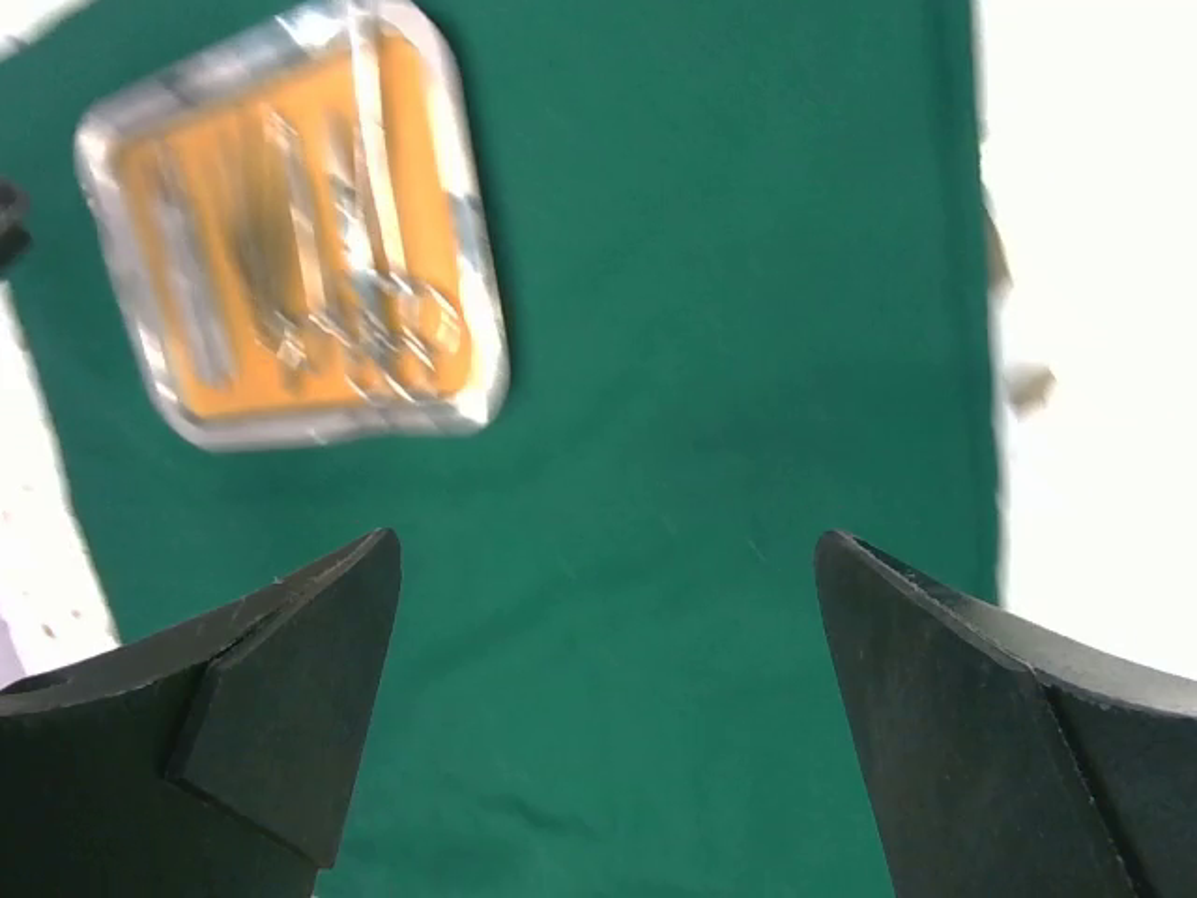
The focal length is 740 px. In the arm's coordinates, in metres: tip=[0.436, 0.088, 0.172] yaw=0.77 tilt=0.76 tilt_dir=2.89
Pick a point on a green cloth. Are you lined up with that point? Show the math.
Green cloth: pixel (734, 188)
Going straight down, the gripper lands at: (792, 418)
Error right in the image ≈ -0.025 m
Error up in the image ≈ 0.085 m
Image right, in the arm's axes = (cos(yaw), sin(yaw)) = (cos(0.77), sin(0.77)) = (0.718, 0.696)
Image up, in the arm's axes = (-sin(yaw), cos(yaw)) = (-0.696, 0.718)
Move = error right · image right + error up · image up = -0.025 · (0.718, 0.696) + 0.085 · (-0.696, 0.718) = (-0.077, 0.044) m
Goal = tip + move = (0.436, 0.088) + (-0.077, 0.044) = (0.359, 0.132) m
Length of the move = √((-0.077)² + 0.044²) = 0.089 m
Lined up (within 0.02 m)? 0.089 ≥ 0.02, so no
